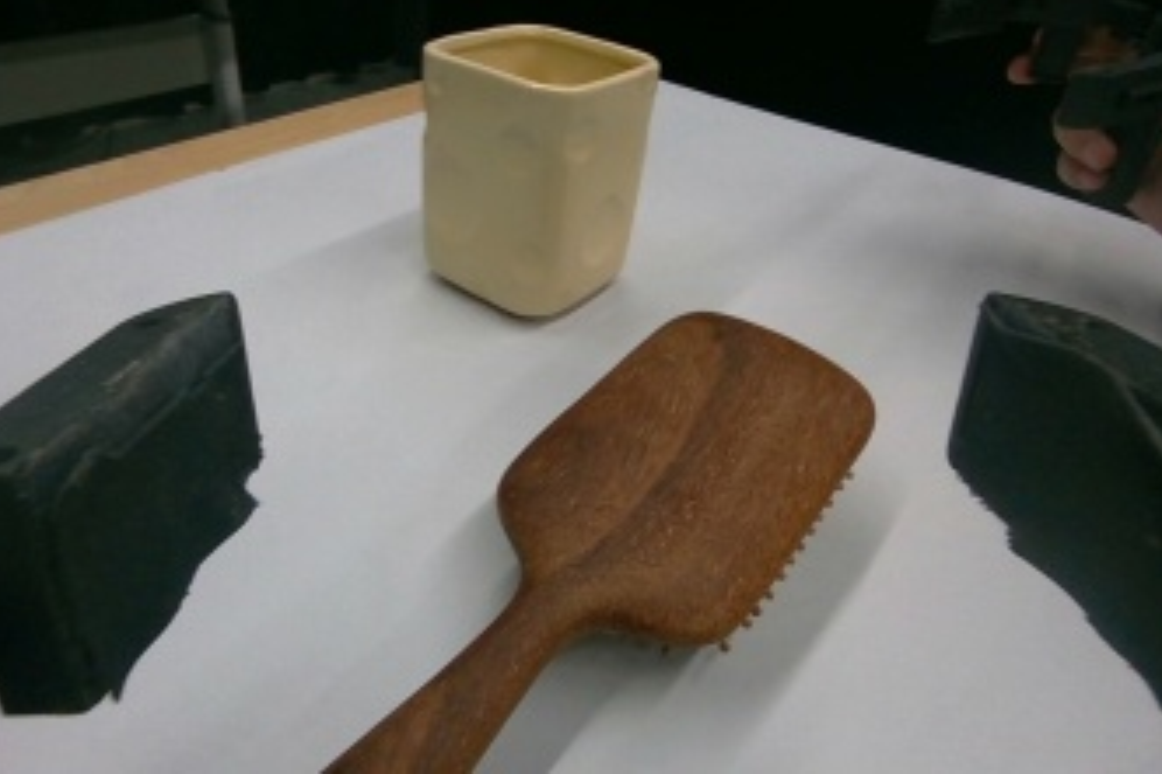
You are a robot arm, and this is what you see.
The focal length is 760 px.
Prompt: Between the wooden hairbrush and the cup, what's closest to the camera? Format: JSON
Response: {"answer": "wooden hairbrush"}

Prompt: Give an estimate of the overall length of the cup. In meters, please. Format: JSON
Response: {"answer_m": 0.139}

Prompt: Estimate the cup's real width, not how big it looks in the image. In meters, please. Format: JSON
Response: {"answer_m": 0.095}

